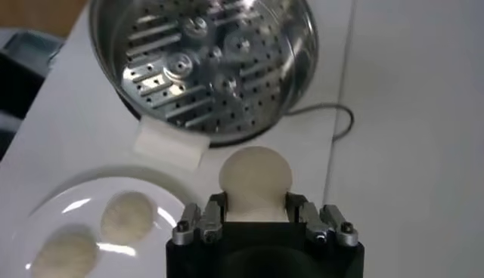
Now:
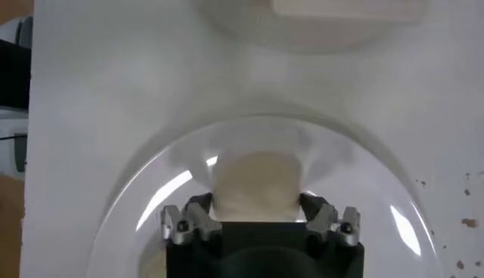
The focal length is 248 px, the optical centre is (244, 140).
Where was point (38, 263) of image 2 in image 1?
out of view
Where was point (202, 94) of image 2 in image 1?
[122, 157]
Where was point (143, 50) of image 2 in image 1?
[102, 123]
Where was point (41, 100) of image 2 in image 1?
[30, 127]
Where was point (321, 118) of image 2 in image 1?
[179, 192]
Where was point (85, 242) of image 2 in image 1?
[15, 215]
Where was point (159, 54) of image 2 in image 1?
[110, 128]
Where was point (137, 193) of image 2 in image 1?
[61, 197]
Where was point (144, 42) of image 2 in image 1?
[105, 119]
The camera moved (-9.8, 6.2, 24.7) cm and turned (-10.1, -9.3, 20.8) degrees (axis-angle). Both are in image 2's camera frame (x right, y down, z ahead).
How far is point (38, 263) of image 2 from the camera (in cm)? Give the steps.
In image 1: out of view, so can't triangulate
Depth by eye ~ 24.0 cm
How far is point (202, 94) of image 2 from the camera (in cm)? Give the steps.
In image 1: (122, 157)
Lens distortion: small
Corrected for the turn = (122, 157) rotated by (10.1, 9.3, -20.8) degrees = (174, 147)
Shift in y = 147 - 94 = 53 px
Pixels from centre = 147 - 140 = 7 px
Depth = (focal length * move down - pixels from centre * move ahead) / shift = (248 * 6.2 - 7 * 24.7) / 53 = (1537.6 - 172.9) / 53 = 1364.7 / 53 = 25.7 cm
